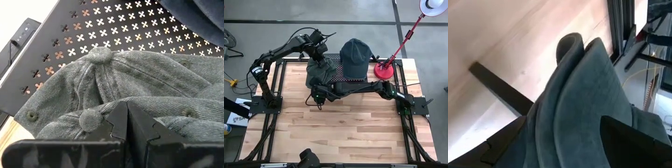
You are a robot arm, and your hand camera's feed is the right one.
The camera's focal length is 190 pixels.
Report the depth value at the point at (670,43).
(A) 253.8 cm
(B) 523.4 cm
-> (A)
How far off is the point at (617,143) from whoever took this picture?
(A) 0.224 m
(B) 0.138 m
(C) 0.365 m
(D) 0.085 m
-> (D)
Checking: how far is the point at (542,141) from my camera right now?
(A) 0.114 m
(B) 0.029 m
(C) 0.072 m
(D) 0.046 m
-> (A)
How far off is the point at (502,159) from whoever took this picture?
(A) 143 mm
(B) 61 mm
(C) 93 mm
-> (B)
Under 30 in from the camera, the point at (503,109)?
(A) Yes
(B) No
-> (A)
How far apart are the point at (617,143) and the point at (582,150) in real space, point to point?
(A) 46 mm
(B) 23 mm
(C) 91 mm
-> (A)
